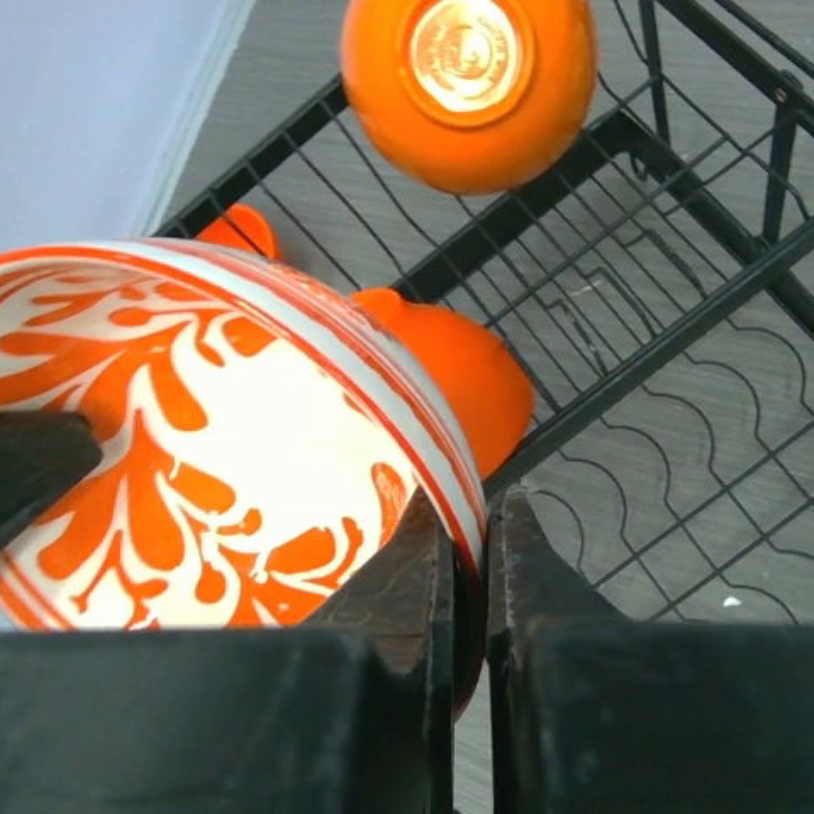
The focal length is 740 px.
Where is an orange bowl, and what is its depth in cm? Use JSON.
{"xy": [467, 72], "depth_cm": 29.0}
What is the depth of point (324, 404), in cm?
16.1
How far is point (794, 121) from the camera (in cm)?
28.6
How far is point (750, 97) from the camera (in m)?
0.539
